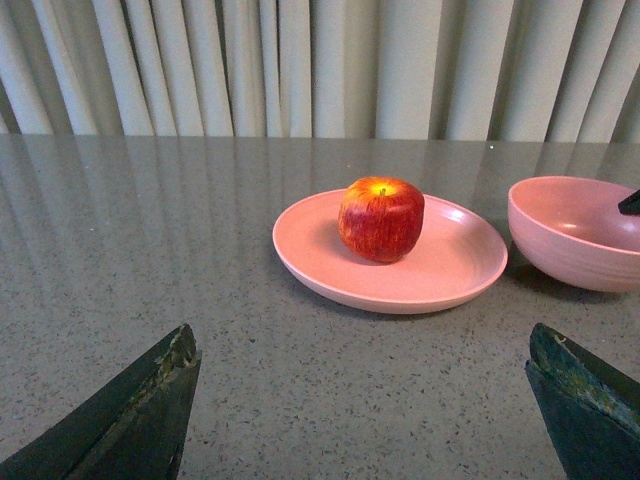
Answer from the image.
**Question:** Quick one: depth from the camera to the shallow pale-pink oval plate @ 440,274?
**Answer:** Around 0.332 metres.

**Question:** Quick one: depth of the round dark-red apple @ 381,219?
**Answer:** Around 0.306 metres.

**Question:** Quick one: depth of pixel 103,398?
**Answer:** Around 0.072 metres.

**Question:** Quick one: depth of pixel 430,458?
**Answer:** Around 0.196 metres.

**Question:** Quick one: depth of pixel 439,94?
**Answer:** Around 0.713 metres.

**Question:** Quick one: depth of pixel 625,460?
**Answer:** Around 0.071 metres.

